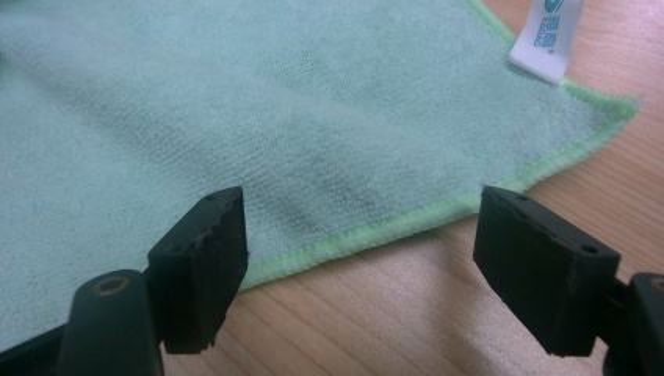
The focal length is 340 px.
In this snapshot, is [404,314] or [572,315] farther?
[404,314]

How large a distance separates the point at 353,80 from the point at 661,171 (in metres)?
0.12

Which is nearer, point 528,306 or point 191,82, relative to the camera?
point 528,306

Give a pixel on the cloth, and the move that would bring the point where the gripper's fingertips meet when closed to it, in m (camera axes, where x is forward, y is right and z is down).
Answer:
(235, 118), offset (0.004, -0.041, -0.030)

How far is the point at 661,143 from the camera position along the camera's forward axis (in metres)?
0.13

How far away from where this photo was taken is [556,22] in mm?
142

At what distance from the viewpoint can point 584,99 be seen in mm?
111

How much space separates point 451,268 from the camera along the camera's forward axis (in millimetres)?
114

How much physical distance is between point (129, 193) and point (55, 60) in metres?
0.09

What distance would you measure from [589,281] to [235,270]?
7.5 centimetres

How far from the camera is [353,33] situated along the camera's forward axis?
153 millimetres

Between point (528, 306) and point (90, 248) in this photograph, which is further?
point (90, 248)

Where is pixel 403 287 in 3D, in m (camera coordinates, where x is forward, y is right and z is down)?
(0.112, 0.024, 0.033)

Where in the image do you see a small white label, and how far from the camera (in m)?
(548, 36), 0.142 m

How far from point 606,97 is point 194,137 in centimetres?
13.4

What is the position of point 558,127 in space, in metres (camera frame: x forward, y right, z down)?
(0.106, 0.071, -0.019)

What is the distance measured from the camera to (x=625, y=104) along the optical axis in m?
0.10

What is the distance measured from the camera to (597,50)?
0.15 m

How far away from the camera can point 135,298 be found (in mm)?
60
